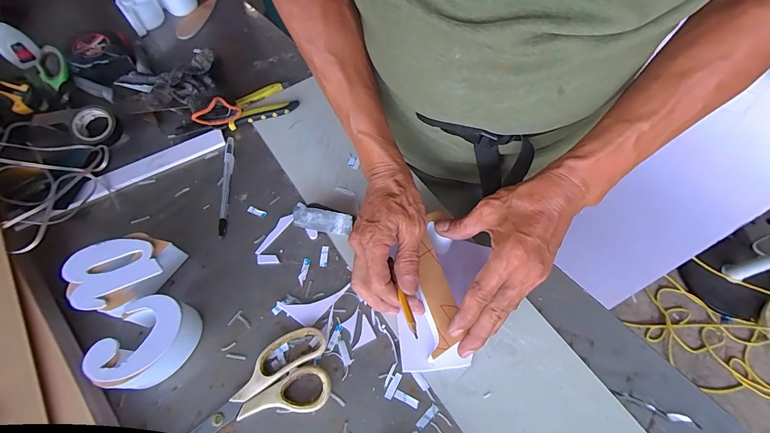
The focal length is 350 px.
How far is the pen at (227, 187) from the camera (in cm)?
45.8
